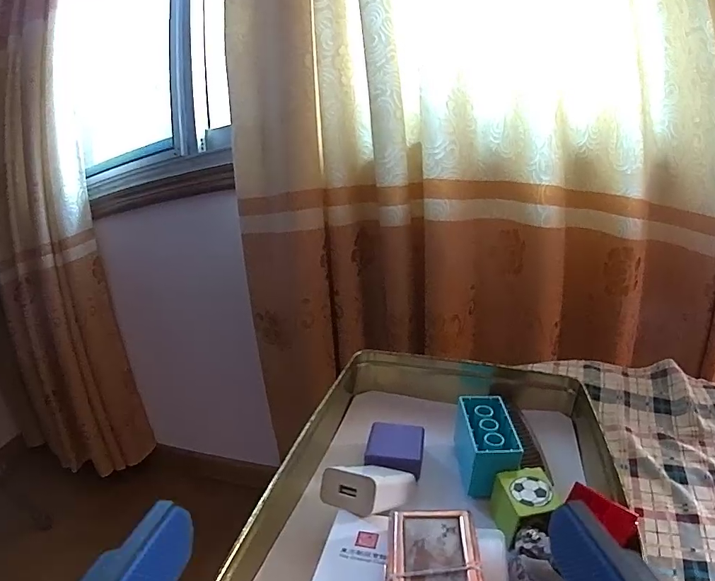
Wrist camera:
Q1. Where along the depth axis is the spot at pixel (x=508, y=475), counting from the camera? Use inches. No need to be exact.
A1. 9

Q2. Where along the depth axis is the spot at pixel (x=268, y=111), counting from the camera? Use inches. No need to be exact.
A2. 27

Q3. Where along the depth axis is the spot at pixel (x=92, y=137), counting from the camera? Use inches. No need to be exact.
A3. 42

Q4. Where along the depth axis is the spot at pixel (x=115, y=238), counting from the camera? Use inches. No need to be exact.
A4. 41

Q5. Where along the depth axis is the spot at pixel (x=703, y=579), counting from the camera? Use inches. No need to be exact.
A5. 6

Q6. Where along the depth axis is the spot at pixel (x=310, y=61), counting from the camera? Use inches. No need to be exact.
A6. 26

